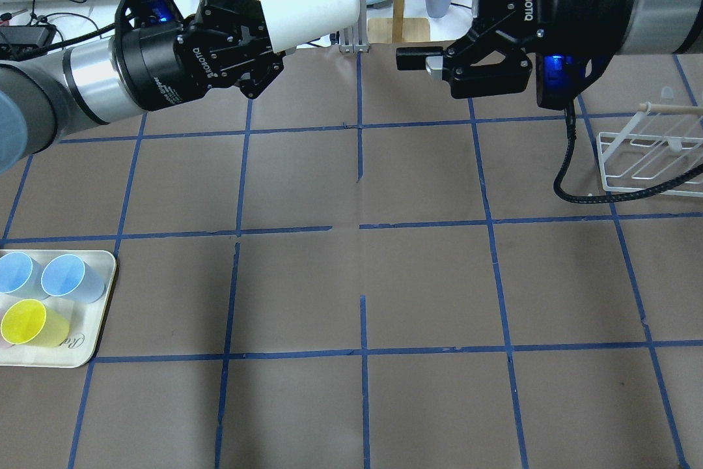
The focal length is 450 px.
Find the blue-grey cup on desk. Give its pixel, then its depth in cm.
(437, 8), 119.0 cm
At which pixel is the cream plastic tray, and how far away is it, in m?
(35, 309), 0.799 m
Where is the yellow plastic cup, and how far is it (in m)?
(26, 322), 0.806 m
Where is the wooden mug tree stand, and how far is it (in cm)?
(399, 28), 116.9 cm
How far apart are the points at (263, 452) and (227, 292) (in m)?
0.281
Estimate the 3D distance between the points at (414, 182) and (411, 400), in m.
0.414
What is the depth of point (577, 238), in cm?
84.7
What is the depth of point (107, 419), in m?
0.766
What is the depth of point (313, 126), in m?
0.988
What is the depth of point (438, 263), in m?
0.841
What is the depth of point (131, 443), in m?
0.744
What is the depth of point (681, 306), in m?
0.789
